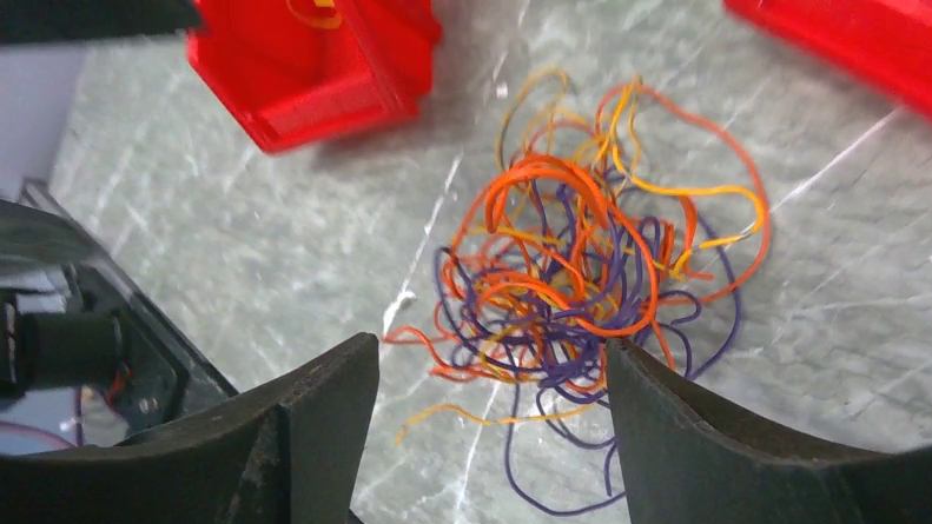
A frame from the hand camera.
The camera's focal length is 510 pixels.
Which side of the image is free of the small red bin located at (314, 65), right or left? Right
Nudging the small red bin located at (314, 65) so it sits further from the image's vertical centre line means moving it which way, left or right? Left
